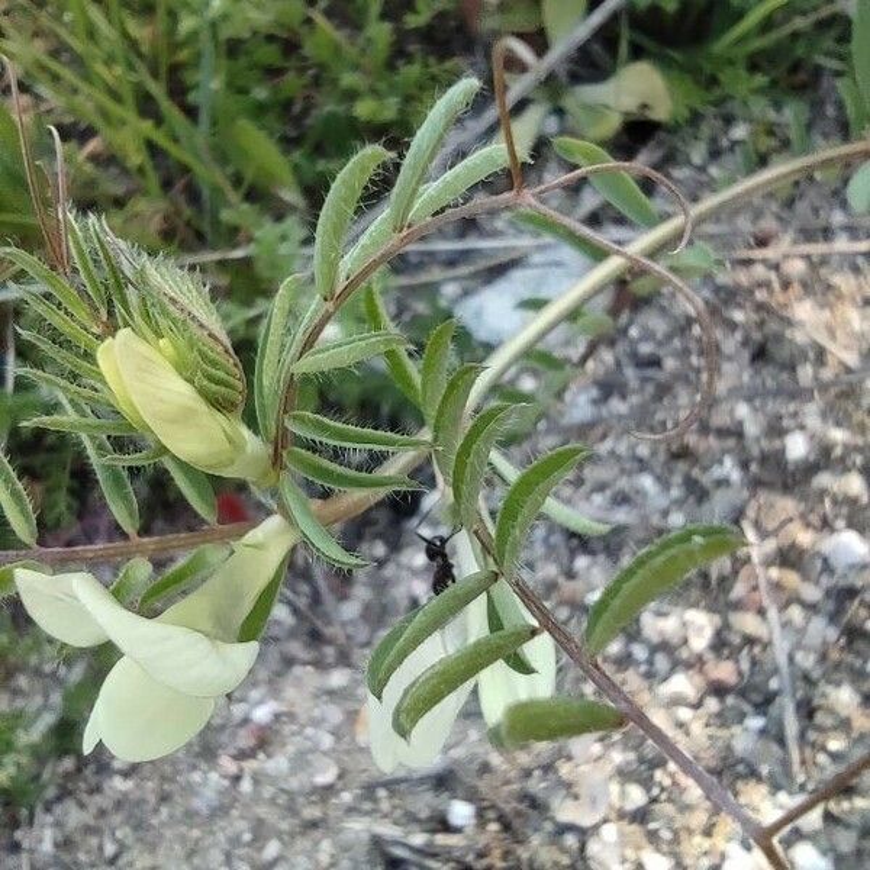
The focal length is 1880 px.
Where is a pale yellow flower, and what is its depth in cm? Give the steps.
Pixel: (163, 644)
Edges: (84, 731), (296, 543)
Apparent size = sqrt((296 - 84)^2 + (731 - 543)^2) = 283 px
Actual size: about 2.4 cm
Depth = focal length * actual size / apparent size = 1880 * 2.4 / 283 = 15.9 cm
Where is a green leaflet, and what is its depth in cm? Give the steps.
Pixel: (273, 354)
Edges: (264, 437), (290, 276)
Apparent size = sqrt((290 - 264)^2 + (437 - 276)^2) = 163 px
Actual size: about 1.5 cm
Depth = focal length * actual size / apparent size = 1880 * 1.5 / 163 = 17.3 cm
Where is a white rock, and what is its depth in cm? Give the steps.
Pixel: (518, 287)
Edges: (467, 328), (580, 254)
Apparent size = sqrt((580 - 467)^2 + (328 - 254)^2) = 135 px
Actual size: about 1.9 cm
Depth = focal length * actual size / apparent size = 1880 * 1.9 / 135 = 26.5 cm
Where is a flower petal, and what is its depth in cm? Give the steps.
Pixel: (168, 645)
Edges: (73, 589), (239, 682)
Apparent size = sqrt((239 - 73)^2 + (682 - 589)^2) = 190 px
Actual size: about 1.6 cm
Depth = focal length * actual size / apparent size = 1880 * 1.6 / 190 = 15.8 cm
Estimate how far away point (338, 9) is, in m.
0.289
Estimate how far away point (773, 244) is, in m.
0.259
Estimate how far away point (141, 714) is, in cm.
16.1
